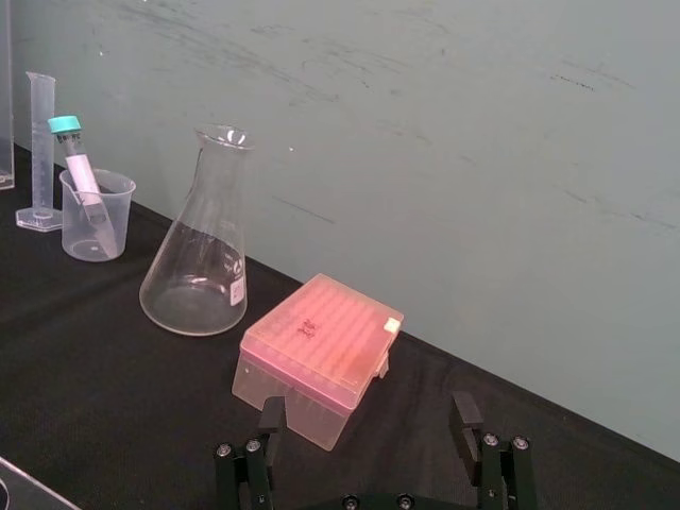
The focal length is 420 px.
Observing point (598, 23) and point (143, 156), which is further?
point (143, 156)

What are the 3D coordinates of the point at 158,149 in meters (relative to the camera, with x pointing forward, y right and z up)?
(0.766, -0.341, 0.207)

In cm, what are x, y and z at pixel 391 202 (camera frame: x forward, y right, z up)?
(64.6, 7.3, 9.2)

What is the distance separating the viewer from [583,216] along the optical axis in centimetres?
55.8

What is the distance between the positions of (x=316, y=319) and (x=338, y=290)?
0.050 m

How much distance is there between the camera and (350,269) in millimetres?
710

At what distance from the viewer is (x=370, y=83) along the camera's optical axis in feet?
1.971

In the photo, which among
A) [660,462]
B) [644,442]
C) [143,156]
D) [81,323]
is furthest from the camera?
[143,156]

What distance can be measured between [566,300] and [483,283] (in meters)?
0.117

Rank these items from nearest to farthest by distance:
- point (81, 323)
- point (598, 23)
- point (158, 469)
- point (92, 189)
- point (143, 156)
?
point (158, 469)
point (81, 323)
point (92, 189)
point (598, 23)
point (143, 156)

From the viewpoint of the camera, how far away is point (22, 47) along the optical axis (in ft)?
2.615

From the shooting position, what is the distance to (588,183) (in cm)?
54.5

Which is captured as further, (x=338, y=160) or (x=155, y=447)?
(x=338, y=160)

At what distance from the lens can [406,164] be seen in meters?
0.620

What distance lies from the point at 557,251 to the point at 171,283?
509 mm

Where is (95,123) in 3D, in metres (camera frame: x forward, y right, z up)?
(0.798, -0.479, 0.266)

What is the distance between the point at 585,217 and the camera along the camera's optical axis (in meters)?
0.558

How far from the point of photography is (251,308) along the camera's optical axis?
375 millimetres

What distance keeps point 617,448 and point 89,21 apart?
0.976 metres

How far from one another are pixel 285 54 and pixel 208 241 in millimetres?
443

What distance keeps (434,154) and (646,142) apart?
0.259m

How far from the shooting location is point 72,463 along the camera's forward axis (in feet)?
0.708

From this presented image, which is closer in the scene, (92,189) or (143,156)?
(92,189)
